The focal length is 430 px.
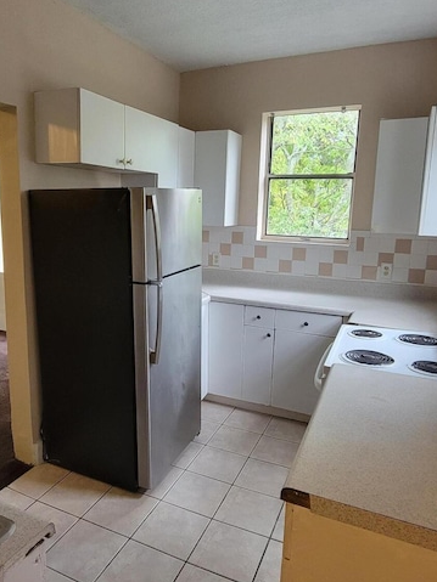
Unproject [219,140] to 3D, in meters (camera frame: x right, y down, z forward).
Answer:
(0.00, -1.10, 3.13)

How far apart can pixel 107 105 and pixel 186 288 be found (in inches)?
42.0

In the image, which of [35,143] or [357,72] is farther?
[357,72]

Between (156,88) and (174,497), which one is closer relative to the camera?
(174,497)

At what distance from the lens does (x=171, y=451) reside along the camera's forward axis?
240 centimetres

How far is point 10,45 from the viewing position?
1.94 m

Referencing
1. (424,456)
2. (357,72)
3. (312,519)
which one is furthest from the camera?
(357,72)

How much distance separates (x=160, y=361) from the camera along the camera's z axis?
2164mm

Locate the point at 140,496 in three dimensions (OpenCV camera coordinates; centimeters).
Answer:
(-41, 106, 224)

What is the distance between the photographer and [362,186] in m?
3.07

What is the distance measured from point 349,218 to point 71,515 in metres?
2.52

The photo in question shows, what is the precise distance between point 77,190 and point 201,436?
1719 mm

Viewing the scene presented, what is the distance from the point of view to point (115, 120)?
233 centimetres

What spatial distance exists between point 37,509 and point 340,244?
2.50 metres

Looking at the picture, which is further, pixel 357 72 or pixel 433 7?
pixel 357 72

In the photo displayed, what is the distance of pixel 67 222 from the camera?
6.75 feet

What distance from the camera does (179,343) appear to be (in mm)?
2366

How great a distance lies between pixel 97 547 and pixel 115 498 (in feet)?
1.06

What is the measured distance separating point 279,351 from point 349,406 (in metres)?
1.44

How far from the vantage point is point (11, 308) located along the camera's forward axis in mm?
2245

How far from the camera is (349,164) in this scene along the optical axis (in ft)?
10.2

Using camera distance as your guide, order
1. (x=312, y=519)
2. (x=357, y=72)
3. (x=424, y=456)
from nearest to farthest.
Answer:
(x=312, y=519) < (x=424, y=456) < (x=357, y=72)

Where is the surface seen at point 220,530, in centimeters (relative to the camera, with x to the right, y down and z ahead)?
(0, 111, 205)
